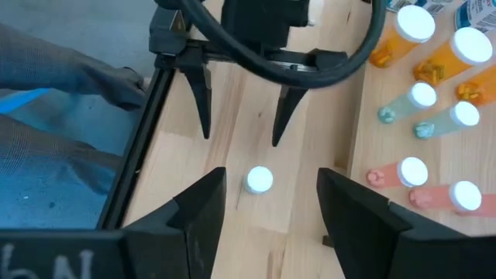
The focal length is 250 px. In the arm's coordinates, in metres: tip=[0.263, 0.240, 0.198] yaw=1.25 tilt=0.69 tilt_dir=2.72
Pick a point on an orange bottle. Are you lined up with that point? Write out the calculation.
Orange bottle: pixel (476, 91)
Spot straight below the gripper: (239, 209)
Gap right in the picture: about 0.294 m
Gap up in the picture: about 0.142 m
Picture right, in the arm's axes = (cos(yaw), sin(yaw)) = (cos(1.25), sin(1.25)) = (0.315, 0.949)
Picture up, in the arm's axes = (-sin(yaw), cos(yaw)) = (-0.949, 0.315)
Move = gap right * picture right + gap up * picture up = 0.294 * (0.315, 0.949) + 0.142 * (-0.949, 0.315) = (-0.042, 0.324) m
New position = tip + move = (0.263, 0.240) + (-0.042, 0.324) = (0.221, 0.564) m
Distance to move = sqrt((-0.042)^2 + 0.324^2) = 0.327 m
Lined up (within 0.02 m)? 0.327 >= 0.02, so no
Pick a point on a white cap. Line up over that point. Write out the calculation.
White cap: pixel (470, 43)
Spot straight below the gripper: (239, 209)
Gap right in the picture: about 0.250 m
Gap up in the picture: about 0.175 m
Picture right, in the arm's axes = (cos(yaw), sin(yaw)) = (cos(1.25), sin(1.25)) = (0.315, 0.949)
Picture up, in the arm's axes = (-sin(yaw), cos(yaw)) = (-0.949, 0.315)
Move = gap right * picture right + gap up * picture up = 0.250 * (0.315, 0.949) + 0.175 * (-0.949, 0.315) = (-0.087, 0.292) m
New position = tip + move = (0.263, 0.240) + (-0.087, 0.292) = (0.176, 0.532) m
Distance to move = sqrt((-0.087)^2 + 0.292^2) = 0.305 m
Already lined up (within 0.02 m)? 0.305 >= 0.02, so no
